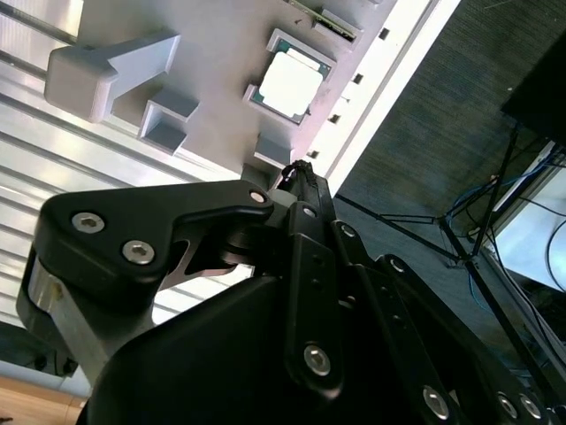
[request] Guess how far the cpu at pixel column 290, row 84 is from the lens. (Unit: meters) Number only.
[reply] 0.286
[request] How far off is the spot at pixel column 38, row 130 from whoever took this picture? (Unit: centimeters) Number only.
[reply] 33.8
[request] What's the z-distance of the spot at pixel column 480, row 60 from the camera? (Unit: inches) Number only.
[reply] 41.6
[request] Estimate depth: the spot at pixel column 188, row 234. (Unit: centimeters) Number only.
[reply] 9.6
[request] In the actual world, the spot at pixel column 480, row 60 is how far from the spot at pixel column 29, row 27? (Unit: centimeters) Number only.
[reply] 116.1
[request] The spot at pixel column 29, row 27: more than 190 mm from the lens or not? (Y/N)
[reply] Y
